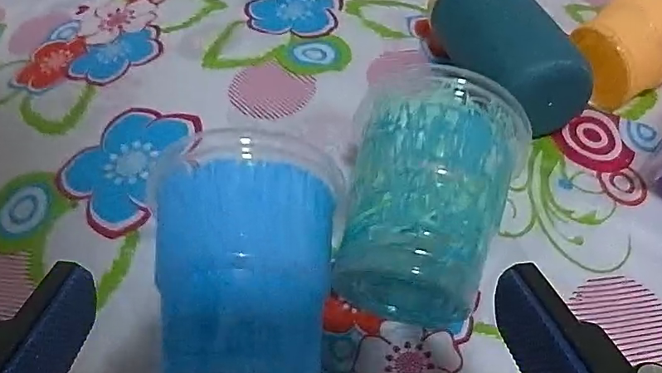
At what distance from the camera does the blue cup at pixel [245, 203] appear?
A) 0.162 m
B) 0.326 m
C) 0.114 m
D) 0.230 m
-> A)
How much length does the teal plastic cup at pixel [444, 146] have?
A) 0.049 m
B) 0.099 m
-> B)
Test: the teal plastic cup at pixel [444, 146] width greater than 0.1 m?
A) Yes
B) No
-> B)
